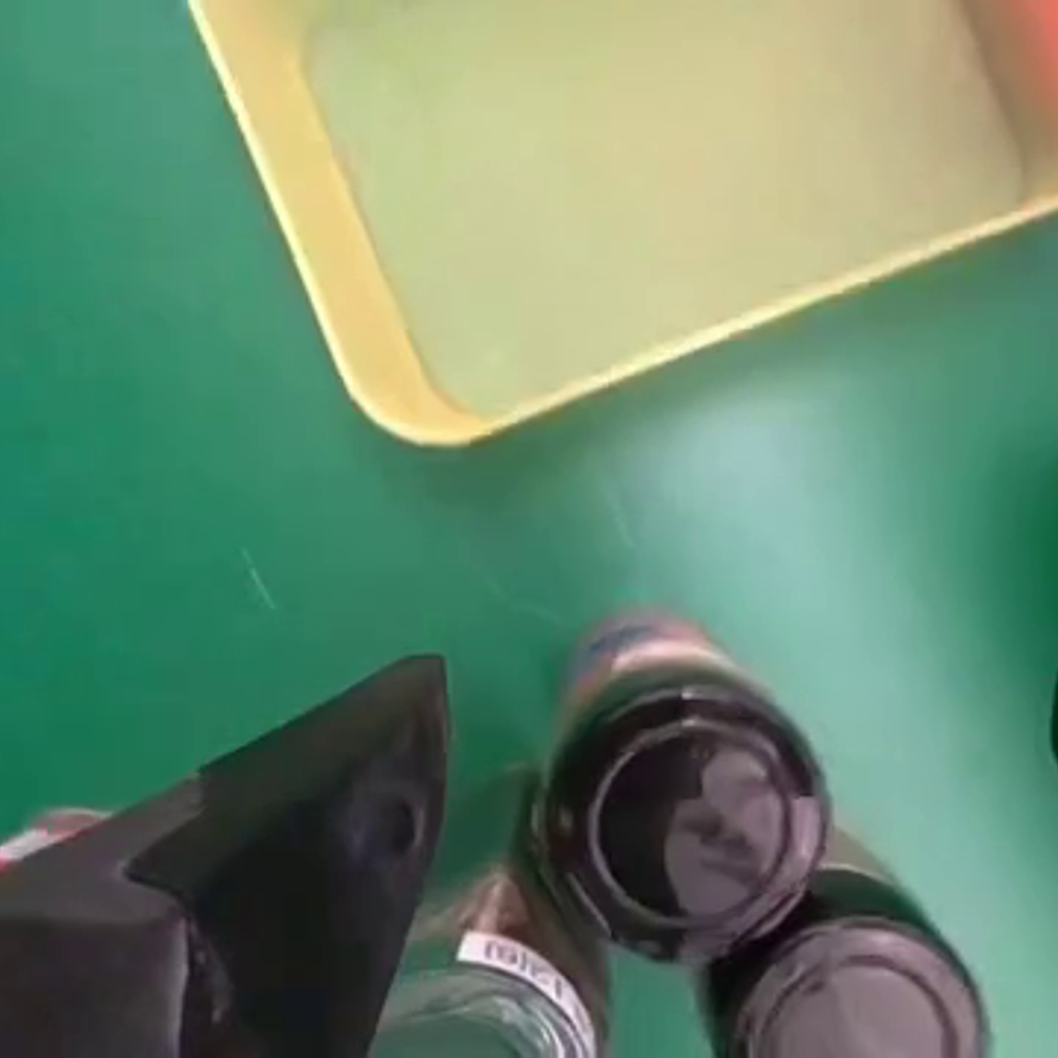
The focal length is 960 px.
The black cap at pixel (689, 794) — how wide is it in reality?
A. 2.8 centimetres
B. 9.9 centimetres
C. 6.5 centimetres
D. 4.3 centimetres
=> D
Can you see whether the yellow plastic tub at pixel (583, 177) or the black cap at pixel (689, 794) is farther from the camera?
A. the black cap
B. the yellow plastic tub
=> B
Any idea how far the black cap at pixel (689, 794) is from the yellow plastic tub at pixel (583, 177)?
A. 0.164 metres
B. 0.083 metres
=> A
